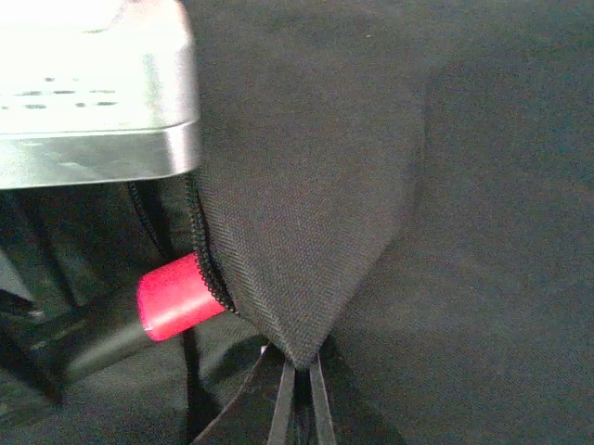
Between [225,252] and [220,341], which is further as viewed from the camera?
[220,341]

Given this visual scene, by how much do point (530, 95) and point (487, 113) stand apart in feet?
0.124

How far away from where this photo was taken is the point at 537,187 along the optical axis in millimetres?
221

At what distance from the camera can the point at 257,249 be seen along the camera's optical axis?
0.098 m

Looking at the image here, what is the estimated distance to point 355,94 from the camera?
0.642 feet

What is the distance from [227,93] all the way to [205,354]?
0.383 ft

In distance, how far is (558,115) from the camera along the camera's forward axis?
0.240 m

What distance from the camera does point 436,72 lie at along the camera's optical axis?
23.3 centimetres

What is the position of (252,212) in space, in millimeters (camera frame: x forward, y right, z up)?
(106, -13, 3)

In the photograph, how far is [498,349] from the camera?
18.4 centimetres

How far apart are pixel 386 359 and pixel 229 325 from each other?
0.251ft

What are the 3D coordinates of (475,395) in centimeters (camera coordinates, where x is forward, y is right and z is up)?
(17.4, 8.6, -8.4)

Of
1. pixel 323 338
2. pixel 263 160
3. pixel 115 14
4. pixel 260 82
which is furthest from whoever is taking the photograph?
pixel 260 82

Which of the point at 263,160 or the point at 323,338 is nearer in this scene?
the point at 323,338

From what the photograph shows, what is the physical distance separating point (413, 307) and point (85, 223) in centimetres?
16.3

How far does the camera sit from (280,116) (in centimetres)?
15.5

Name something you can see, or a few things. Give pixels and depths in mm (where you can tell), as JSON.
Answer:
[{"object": "silver housing", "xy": [93, 83]}, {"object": "red cap", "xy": [174, 297], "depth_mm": 131}]

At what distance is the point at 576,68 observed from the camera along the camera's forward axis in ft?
0.824
